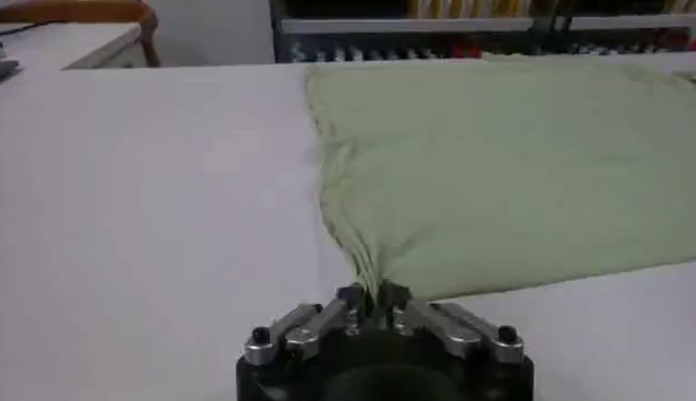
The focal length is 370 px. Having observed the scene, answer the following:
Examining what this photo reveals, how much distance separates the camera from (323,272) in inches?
9.76

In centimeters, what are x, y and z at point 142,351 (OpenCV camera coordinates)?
(-11.1, 8.2, 20.0)

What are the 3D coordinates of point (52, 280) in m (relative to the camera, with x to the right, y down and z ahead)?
(-0.191, 0.052, 0.239)

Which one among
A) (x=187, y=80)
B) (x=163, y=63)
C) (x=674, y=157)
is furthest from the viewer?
(x=163, y=63)

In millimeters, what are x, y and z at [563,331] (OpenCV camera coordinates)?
(125, 76, 213)

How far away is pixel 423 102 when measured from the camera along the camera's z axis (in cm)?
49.3

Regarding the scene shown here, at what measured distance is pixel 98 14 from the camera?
1405 millimetres

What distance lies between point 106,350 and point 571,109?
547mm

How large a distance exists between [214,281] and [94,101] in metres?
0.396

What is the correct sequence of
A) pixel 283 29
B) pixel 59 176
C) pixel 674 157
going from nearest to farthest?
pixel 59 176
pixel 674 157
pixel 283 29

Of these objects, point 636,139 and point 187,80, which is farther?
point 187,80

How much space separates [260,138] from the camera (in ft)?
1.337

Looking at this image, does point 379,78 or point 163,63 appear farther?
point 163,63

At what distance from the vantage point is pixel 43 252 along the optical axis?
26.0 cm

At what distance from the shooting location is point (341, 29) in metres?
1.264

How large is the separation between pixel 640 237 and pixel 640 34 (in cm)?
184.4

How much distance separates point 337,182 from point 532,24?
1362 millimetres

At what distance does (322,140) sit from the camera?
0.402m

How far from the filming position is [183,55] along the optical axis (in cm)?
180.8

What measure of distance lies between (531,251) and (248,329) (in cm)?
19.8

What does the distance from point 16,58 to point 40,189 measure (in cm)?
49.9

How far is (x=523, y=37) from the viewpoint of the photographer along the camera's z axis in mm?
1401

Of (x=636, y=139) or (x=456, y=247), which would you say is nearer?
(x=456, y=247)
